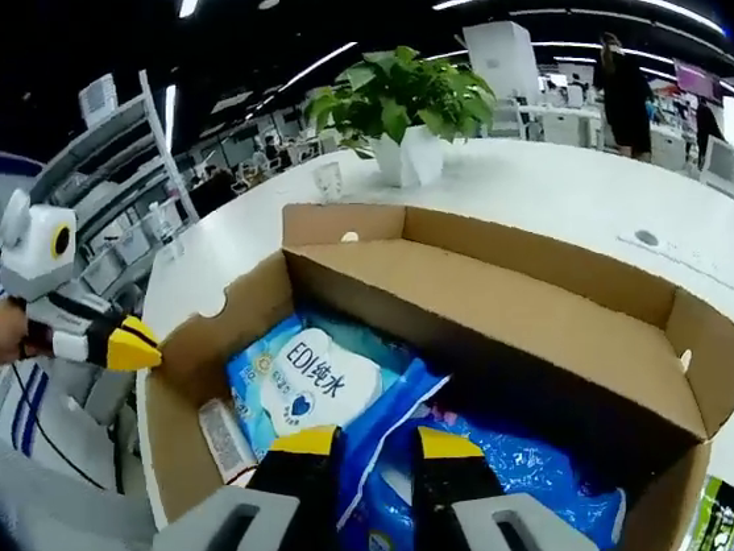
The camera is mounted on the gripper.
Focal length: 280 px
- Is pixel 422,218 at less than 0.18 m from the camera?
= No
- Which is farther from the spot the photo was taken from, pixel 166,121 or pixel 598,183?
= pixel 166,121
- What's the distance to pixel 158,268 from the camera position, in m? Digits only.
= 0.784
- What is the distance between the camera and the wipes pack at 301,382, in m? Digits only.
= 0.169
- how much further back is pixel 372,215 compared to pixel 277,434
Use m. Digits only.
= 0.148
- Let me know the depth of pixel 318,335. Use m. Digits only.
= 0.206
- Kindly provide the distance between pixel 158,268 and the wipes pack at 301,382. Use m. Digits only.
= 0.932
